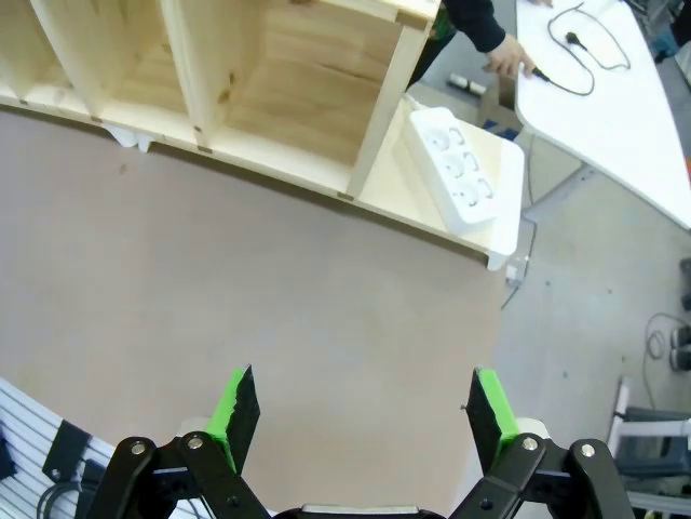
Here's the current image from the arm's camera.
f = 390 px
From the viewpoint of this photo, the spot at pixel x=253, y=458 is 43 centimetres away.
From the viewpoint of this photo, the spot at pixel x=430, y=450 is 46 centimetres away.
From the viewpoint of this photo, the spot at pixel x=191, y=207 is 50 centimetres away.
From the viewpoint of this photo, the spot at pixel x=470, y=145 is 50 centimetres away.
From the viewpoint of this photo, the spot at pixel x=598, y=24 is 93 centimetres away.
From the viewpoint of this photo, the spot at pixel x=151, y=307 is 46 centimetres away.
